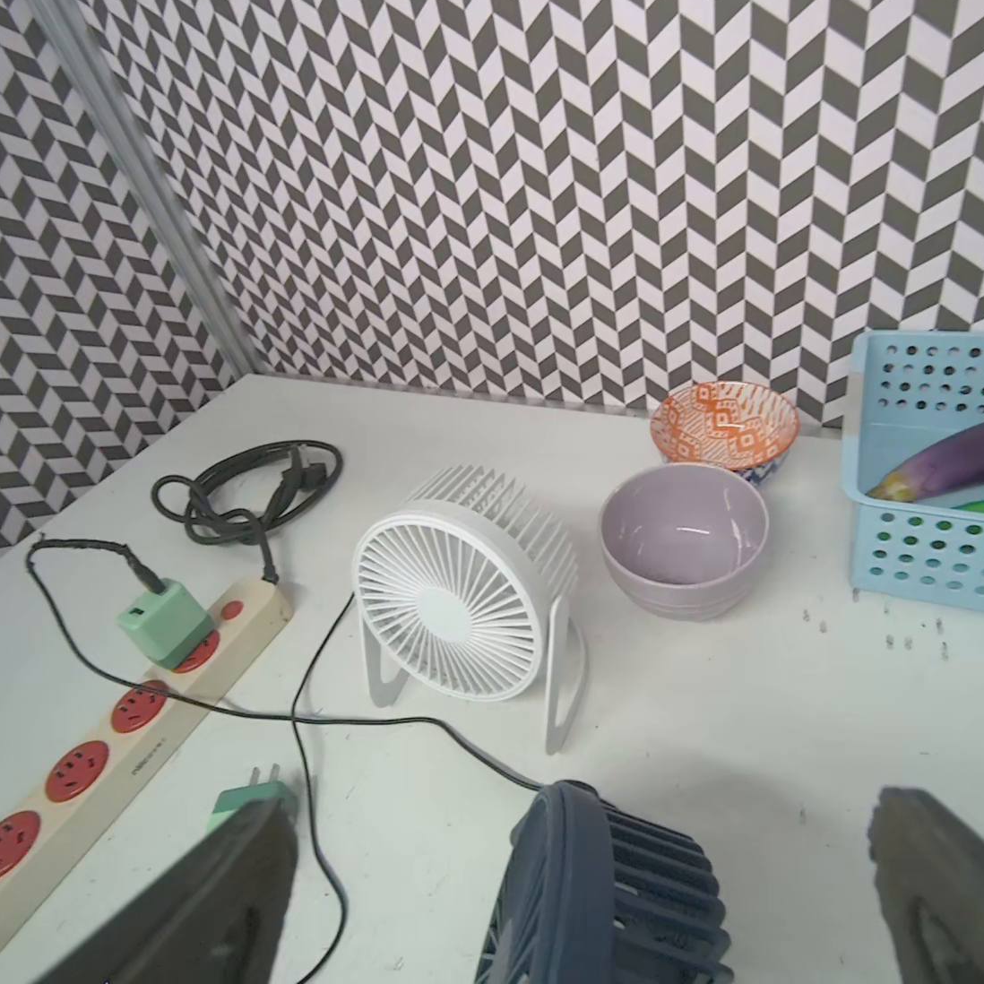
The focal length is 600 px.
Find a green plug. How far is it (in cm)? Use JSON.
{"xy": [159, 625], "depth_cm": 41.2}
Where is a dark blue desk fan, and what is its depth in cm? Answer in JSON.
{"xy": [609, 896], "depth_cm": 18.7}
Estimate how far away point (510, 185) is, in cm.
54.1
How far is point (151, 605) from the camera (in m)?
0.414
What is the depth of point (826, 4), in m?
0.384
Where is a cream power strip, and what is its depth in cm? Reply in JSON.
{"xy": [88, 774], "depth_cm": 37.4}
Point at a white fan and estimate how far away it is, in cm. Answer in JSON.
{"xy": [460, 597], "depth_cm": 33.3}
